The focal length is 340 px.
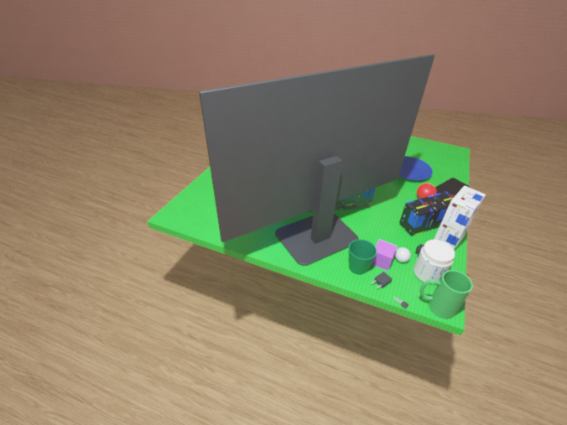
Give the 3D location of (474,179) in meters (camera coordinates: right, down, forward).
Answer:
(1.380, -0.236, 2.395)

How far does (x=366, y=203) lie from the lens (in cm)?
113.1

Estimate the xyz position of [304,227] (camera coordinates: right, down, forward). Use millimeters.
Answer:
(65, 48, 1051)

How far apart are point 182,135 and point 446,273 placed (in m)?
2.443

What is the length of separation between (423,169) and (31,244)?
1972 mm

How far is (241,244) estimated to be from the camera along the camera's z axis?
1.003m

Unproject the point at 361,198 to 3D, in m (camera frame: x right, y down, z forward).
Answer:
(0.261, -0.047, 1.115)

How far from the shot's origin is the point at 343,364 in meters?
1.338

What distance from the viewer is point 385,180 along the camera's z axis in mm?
1037

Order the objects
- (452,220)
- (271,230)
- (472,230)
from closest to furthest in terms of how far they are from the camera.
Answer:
(452,220) → (271,230) → (472,230)

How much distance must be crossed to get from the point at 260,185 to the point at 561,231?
6.964ft

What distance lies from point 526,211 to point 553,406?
4.250 feet

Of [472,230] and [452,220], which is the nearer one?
[452,220]

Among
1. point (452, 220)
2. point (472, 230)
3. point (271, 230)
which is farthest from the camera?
point (472, 230)

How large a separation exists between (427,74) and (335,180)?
35.4 cm

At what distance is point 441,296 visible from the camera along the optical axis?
2.576ft

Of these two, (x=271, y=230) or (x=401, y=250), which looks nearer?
(x=401, y=250)

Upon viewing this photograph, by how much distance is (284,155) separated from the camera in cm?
77.6

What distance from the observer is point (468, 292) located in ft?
2.459

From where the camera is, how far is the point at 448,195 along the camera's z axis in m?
1.062

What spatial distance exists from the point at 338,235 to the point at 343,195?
0.426 feet

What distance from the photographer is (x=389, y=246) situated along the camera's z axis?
93.1 cm
